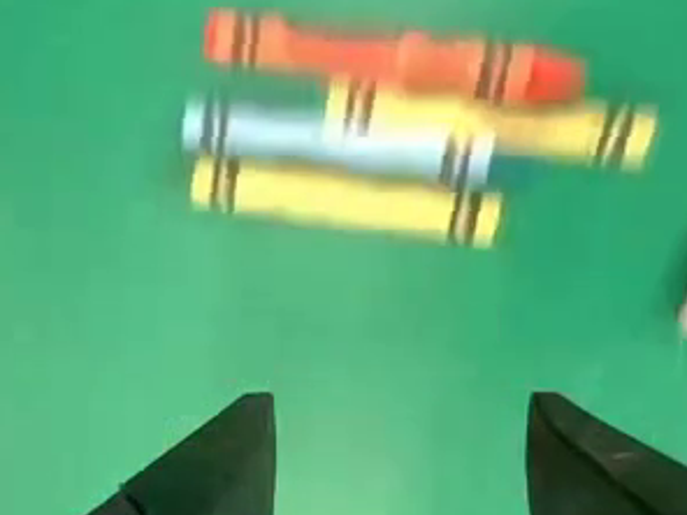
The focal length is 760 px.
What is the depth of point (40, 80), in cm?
20.1
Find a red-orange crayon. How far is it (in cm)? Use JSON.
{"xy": [504, 73], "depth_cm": 17.9}
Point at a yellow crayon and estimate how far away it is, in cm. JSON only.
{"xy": [293, 193], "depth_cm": 19.0}
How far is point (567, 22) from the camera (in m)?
0.180
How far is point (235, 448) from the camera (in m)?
0.085
